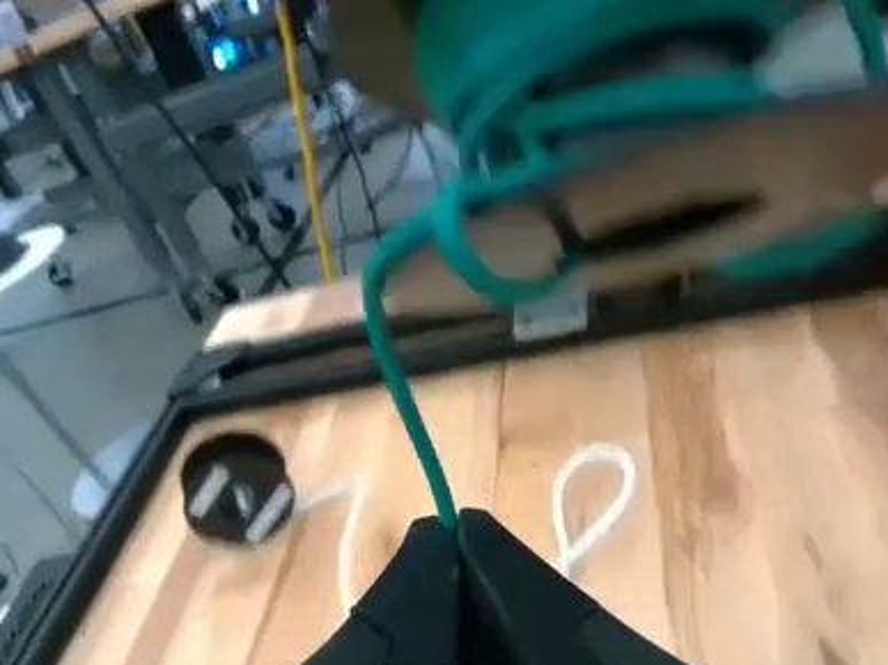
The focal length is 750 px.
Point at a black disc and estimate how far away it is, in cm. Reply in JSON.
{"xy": [235, 480], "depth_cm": 44.8}
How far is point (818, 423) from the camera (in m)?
0.383
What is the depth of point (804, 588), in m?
0.320
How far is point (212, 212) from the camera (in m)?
3.011
